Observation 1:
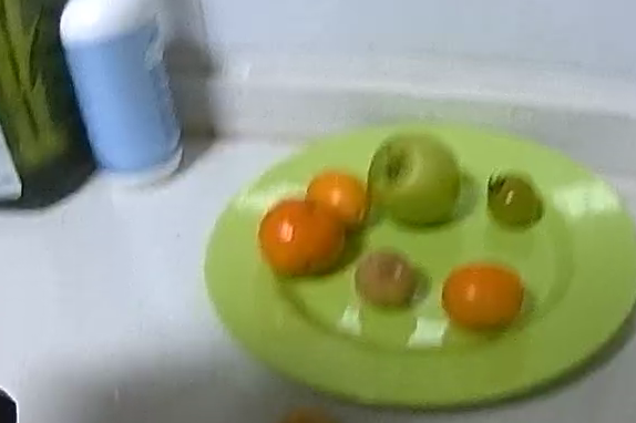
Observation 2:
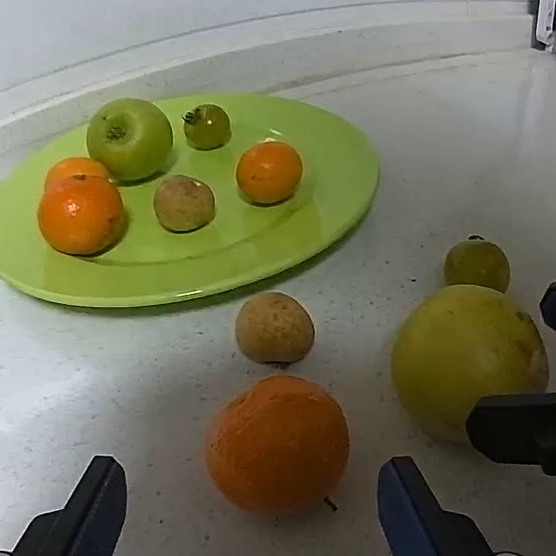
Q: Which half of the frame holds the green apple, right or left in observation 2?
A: Left
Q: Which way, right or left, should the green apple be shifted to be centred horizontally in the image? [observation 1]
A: Left
